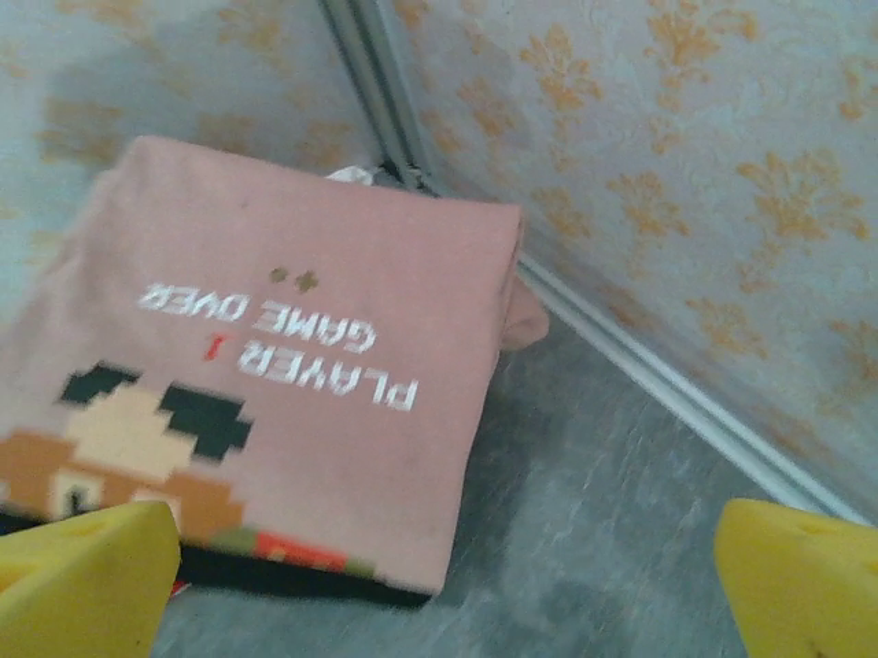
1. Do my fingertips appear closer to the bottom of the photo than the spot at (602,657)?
No.
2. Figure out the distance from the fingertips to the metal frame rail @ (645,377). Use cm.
Around 30.6 cm, I'd say.
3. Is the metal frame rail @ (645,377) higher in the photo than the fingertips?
Yes.
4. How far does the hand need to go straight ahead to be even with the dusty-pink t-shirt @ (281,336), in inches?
About 5.7 in.
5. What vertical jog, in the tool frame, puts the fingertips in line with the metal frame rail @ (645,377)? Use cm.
Go 12.1 cm down.
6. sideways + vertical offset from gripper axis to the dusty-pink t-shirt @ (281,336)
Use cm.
You'd move 7.3 cm left and 3.7 cm down.
